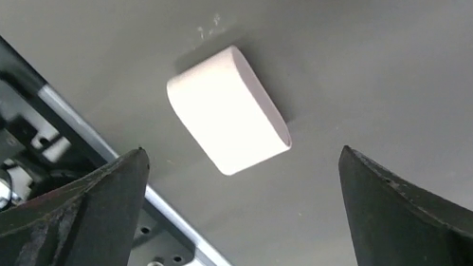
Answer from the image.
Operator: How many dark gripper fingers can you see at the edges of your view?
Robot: Two dark gripper fingers are visible, one on each side.
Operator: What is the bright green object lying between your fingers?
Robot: The object lying there isn't green; it is a pale, whitish colour.
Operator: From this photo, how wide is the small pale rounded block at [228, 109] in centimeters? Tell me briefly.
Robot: 4.9 cm
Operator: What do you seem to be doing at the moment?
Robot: You seem to be lining up your open gripper to pick something up from the grey surface.
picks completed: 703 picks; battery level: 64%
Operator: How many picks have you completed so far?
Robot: You have completed 703 picks.
